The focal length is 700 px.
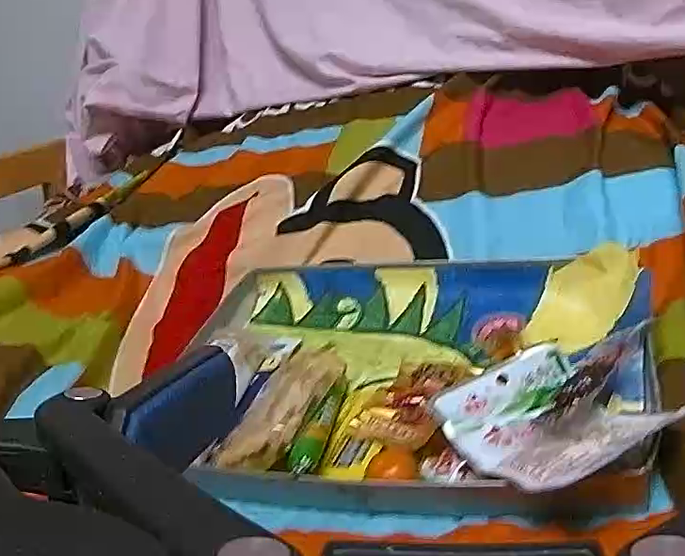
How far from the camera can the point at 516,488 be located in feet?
1.204

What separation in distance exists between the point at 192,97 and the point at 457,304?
0.611 m

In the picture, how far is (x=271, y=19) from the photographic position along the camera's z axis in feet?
3.081

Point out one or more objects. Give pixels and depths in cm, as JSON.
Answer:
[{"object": "tray", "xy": [398, 490], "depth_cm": 39.0}]

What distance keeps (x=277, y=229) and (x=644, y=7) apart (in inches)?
17.54

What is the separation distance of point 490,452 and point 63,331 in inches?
16.30

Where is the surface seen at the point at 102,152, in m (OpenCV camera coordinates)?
(-0.364, -0.175, 1.000)

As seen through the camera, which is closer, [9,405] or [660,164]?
[9,405]

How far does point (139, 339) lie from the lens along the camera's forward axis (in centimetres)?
64.0

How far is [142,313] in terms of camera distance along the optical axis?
0.672 metres

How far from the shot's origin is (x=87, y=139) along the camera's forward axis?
994 millimetres

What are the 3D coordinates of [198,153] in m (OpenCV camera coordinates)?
(-0.187, -0.154, 0.879)

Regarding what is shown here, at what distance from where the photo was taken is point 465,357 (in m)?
0.533

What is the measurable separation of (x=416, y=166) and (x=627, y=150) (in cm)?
21.1

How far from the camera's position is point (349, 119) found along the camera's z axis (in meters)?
0.794

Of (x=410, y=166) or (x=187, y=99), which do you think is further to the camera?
(x=187, y=99)

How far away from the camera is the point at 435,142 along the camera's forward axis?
0.709 metres

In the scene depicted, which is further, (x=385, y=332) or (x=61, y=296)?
(x=61, y=296)
